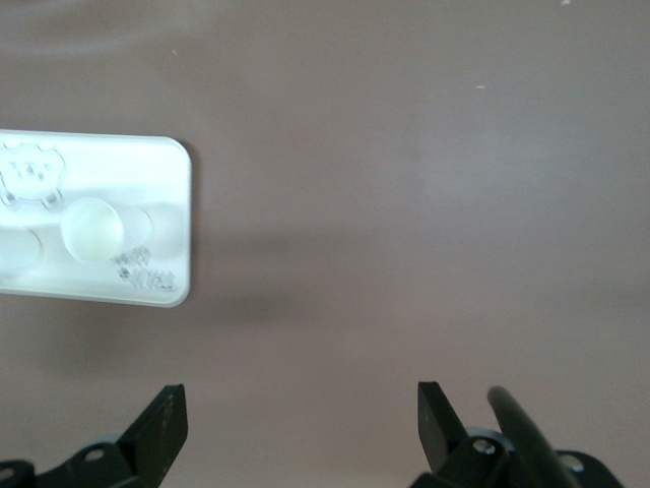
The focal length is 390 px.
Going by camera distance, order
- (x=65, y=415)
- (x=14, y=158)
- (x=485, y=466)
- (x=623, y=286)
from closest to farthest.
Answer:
(x=485, y=466) → (x=623, y=286) → (x=14, y=158) → (x=65, y=415)

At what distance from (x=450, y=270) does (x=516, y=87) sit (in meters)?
0.229

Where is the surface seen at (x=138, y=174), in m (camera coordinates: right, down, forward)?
(-0.250, -0.094, 0.517)

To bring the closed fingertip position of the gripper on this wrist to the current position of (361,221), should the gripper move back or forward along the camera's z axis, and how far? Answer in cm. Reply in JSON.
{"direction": "forward", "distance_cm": 33.0}

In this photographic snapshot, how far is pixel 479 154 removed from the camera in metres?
0.469

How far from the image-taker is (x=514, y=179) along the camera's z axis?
1.533 feet

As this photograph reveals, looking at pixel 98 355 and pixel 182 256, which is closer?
pixel 182 256

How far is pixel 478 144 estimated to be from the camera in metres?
0.468

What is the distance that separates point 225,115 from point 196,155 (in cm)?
6.4

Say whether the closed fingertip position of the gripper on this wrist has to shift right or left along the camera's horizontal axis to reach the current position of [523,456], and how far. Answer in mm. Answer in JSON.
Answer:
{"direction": "right", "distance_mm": 63}

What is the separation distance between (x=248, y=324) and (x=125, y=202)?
0.762 ft

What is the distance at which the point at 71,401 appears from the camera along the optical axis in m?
0.568

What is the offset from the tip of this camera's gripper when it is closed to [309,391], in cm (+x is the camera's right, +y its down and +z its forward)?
(-1.4, 13.6, 36.2)

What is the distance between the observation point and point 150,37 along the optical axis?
49.8 cm

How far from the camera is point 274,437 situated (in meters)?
0.538

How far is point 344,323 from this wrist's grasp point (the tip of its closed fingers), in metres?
0.350

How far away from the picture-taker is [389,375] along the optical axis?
510 millimetres

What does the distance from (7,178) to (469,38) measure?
0.633m

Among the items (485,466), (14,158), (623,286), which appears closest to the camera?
(485,466)

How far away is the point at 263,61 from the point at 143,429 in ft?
1.531

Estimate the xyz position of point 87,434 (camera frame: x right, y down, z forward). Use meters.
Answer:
(-0.352, 0.277, 0.571)

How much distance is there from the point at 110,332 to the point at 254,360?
0.211 m

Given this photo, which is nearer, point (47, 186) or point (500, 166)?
point (500, 166)

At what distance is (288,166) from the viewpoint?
49.6 centimetres

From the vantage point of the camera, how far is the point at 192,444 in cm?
55.4

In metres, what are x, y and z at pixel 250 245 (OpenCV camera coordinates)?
(-0.101, 0.000, 0.513)

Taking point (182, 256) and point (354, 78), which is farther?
point (182, 256)
